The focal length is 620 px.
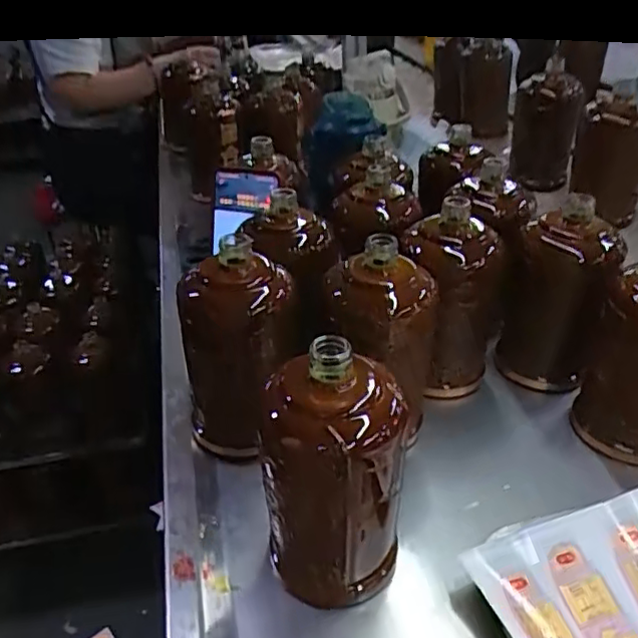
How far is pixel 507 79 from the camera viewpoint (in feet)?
3.967

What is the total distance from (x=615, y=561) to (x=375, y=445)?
0.668 feet

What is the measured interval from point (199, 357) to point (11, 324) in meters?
0.830

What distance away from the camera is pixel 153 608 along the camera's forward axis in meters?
1.145

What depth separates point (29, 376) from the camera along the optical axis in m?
1.063

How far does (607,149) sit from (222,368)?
596 mm

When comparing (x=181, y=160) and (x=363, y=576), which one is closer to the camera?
(x=363, y=576)

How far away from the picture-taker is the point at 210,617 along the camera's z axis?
40.9 cm

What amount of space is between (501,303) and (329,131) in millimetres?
379

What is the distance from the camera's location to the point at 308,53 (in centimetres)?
128.2

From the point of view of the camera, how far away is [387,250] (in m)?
0.475

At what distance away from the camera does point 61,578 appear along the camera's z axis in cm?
115.8

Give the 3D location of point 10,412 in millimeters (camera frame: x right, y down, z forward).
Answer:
(-529, 161, 1064)

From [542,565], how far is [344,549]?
0.464 ft

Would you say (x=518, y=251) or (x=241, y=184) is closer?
(x=518, y=251)

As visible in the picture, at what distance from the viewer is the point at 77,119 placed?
1297 millimetres

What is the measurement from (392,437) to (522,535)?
0.147 meters

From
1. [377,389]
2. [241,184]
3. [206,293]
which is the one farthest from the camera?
[241,184]

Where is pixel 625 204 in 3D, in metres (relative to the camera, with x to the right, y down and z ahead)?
(0.415, -0.155, 0.839)

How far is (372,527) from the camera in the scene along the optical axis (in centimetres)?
39.0

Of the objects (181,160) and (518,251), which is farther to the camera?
(181,160)

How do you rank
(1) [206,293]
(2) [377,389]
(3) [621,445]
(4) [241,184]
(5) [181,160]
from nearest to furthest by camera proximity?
1. (2) [377,389]
2. (1) [206,293]
3. (3) [621,445]
4. (4) [241,184]
5. (5) [181,160]

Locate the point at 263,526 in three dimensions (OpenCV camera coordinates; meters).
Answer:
(-0.042, 0.155, 0.463)
